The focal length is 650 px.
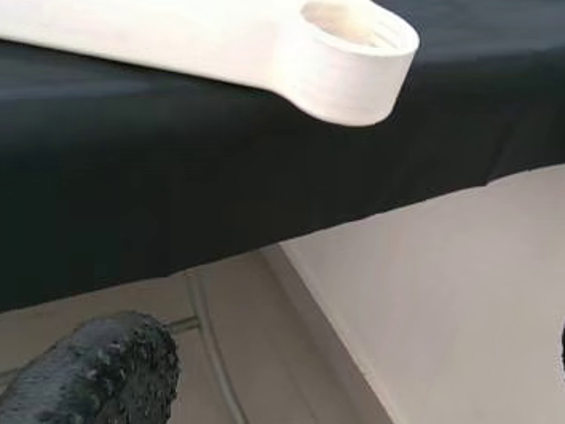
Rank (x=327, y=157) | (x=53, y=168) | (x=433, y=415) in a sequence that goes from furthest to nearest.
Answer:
(x=433, y=415), (x=327, y=157), (x=53, y=168)

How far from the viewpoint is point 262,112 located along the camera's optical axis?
1.011 feet

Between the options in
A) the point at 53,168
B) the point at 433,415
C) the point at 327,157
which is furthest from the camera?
the point at 433,415

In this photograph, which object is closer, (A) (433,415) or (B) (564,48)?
(B) (564,48)

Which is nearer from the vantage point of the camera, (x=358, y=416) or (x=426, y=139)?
(x=426, y=139)

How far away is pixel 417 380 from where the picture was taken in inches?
30.92

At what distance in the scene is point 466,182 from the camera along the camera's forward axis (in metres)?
0.44

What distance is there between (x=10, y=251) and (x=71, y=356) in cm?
21.9

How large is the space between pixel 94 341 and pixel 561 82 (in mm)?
415

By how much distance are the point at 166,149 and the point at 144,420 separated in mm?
213

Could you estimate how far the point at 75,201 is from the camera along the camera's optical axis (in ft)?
0.92

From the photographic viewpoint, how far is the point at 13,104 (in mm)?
253

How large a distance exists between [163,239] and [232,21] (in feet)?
0.35

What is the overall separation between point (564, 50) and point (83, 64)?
0.30m

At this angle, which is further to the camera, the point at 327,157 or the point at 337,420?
the point at 337,420

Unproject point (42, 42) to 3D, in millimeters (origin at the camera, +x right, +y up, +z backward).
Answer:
(-97, 68, -281)

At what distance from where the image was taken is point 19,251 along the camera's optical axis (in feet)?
0.92

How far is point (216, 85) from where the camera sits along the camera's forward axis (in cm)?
29.6

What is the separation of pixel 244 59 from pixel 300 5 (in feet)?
0.11

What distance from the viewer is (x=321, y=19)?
0.988 ft

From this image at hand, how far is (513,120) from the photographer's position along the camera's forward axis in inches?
16.65

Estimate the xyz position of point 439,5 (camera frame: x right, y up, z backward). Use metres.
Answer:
(0.099, 0.129, -0.416)

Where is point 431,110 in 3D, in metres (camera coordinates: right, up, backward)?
(0.085, 0.057, -0.372)
